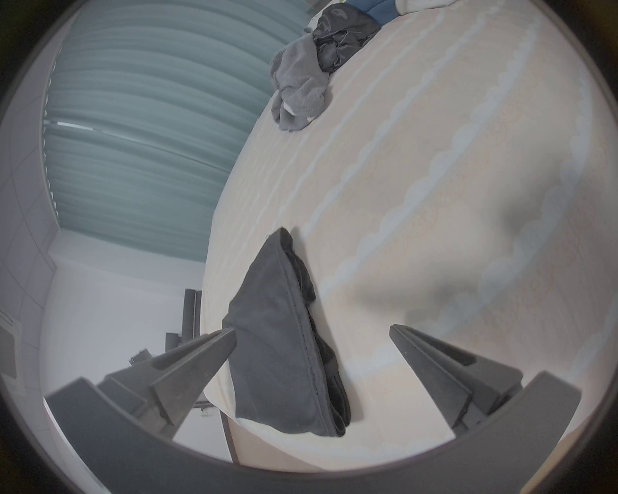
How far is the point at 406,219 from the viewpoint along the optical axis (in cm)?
11.0

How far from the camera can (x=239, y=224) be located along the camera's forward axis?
47.3cm

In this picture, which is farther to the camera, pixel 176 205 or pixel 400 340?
pixel 176 205

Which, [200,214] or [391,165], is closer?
[391,165]

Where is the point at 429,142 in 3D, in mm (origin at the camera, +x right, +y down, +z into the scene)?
(95, -83, 100)

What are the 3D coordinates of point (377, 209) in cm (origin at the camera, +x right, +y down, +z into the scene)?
(5.7, -3.2, 13.1)

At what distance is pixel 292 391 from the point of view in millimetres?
144

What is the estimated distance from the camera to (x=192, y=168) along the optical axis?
1.29m

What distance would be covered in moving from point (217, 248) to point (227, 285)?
0.35 m

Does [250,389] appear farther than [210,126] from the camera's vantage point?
No

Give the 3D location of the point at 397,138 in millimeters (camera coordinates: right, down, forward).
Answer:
(80, -99, 124)

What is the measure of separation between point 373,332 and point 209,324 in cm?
71.7

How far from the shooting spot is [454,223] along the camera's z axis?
0.273 feet

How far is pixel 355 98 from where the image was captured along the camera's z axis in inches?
7.10

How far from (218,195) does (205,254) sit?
3.618 ft

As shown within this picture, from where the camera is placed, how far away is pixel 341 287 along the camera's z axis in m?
0.14

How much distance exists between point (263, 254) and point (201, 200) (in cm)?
182.7

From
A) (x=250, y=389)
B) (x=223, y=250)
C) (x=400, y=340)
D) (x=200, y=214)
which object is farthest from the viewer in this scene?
(x=200, y=214)

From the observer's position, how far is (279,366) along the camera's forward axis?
0.549 feet

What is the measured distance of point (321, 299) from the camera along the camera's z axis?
0.16 meters

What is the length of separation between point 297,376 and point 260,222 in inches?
10.87

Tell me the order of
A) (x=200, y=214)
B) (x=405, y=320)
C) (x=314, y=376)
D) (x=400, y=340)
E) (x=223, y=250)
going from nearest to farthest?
1. (x=400, y=340)
2. (x=405, y=320)
3. (x=314, y=376)
4. (x=223, y=250)
5. (x=200, y=214)

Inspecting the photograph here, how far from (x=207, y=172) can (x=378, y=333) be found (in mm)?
1812
